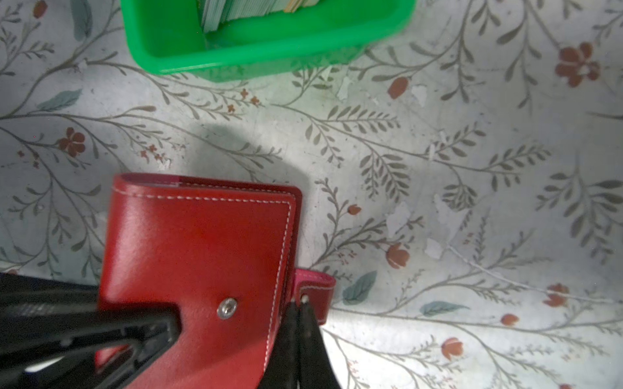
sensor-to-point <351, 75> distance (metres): 0.11
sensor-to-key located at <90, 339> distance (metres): No key in view.
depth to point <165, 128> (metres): 0.11
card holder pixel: <194, 256>
